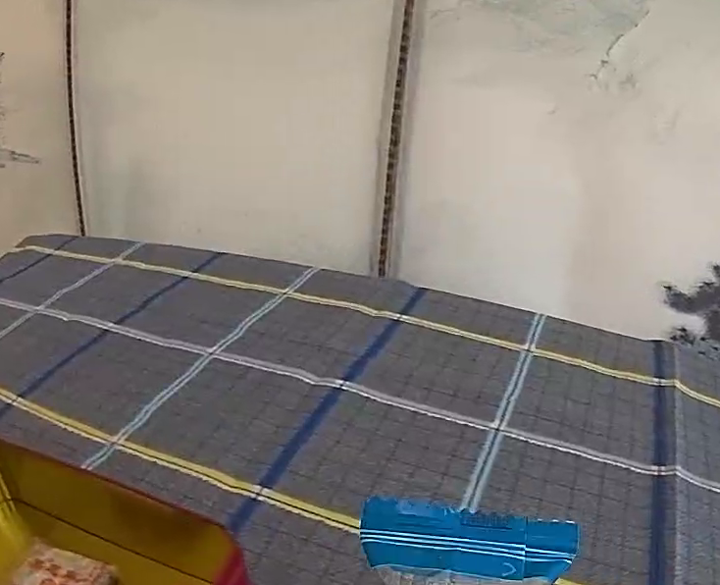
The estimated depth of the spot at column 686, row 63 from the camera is 502 millimeters.
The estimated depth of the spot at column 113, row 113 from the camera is 785 millimeters.
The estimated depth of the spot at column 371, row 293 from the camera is 525 millimeters.
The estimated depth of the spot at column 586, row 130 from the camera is 572 millimeters.
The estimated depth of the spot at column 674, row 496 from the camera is 301 millimeters.
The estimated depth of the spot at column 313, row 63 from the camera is 659 millimeters.
